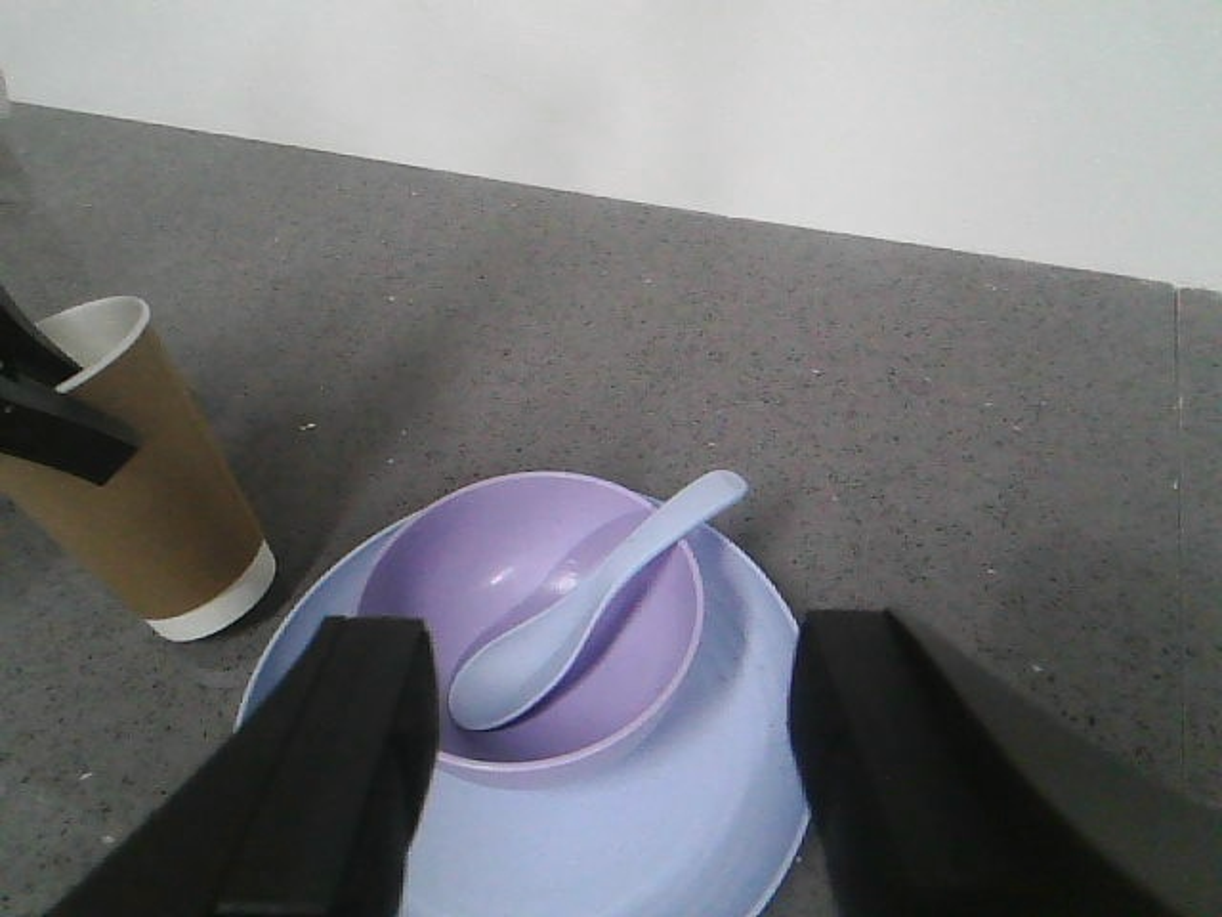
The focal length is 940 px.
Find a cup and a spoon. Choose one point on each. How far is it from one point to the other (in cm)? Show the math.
Cup: pixel (138, 482), depth ≈ 34.0 cm
Spoon: pixel (571, 614), depth ≈ 38.5 cm
Offset in the image plane ≈ 16.3 cm
Depth offset = 38.5 - 34.0 = 4.5 cm
Straight-line distance = √(offset in the image plane² + depth offset²) = √(16.3² + 4.5²) = 16.9 cm
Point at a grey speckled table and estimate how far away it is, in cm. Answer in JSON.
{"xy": [915, 404], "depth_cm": 51.2}
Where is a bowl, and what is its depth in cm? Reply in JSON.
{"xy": [611, 661], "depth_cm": 39.5}
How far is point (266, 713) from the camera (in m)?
0.09
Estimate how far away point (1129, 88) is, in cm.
50.9
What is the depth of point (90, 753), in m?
0.39
